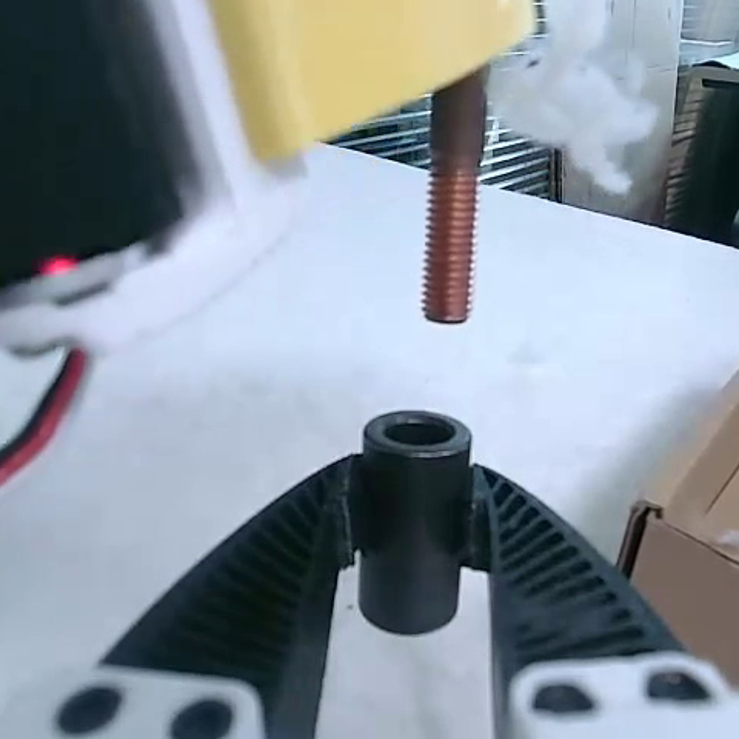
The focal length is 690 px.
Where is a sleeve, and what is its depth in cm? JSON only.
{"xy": [413, 522], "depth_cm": 12.2}
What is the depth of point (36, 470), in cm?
21.8
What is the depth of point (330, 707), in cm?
15.5
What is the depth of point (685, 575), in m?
0.155
